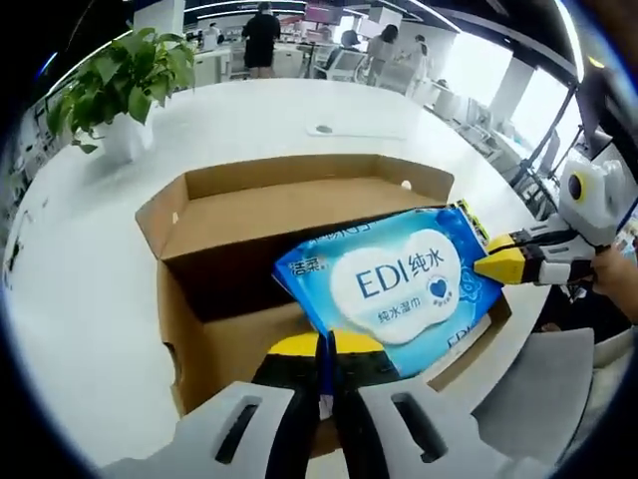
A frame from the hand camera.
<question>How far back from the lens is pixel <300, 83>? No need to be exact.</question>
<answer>72 centimetres.</answer>
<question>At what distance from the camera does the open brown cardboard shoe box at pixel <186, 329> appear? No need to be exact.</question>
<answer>13 centimetres.</answer>
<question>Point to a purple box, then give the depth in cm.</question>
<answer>I can't see the purple box here.</answer>
